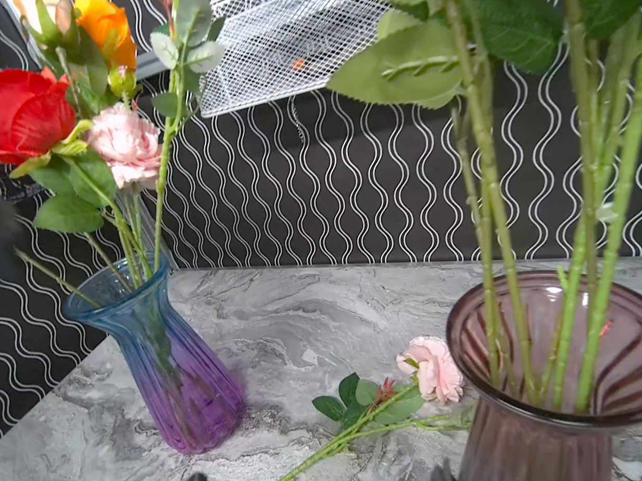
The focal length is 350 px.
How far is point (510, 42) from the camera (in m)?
0.136
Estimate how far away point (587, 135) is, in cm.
15.0
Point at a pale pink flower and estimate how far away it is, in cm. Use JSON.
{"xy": [438, 375], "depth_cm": 38.1}
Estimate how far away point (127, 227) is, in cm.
35.2
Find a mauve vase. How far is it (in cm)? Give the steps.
Position in the image: (190, 393)
Opposite edges: (102, 269), (231, 433)
Span in the image = √((231 − 102)² + (433 − 269)²) = 209 px
Physical span ≈ 23.2 cm
Distance from the camera = focal length × physical span / span in the image = 350 × 23.2 / 209 = 38.9 cm
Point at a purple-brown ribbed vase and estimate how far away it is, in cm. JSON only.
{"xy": [535, 462], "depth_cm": 17.8}
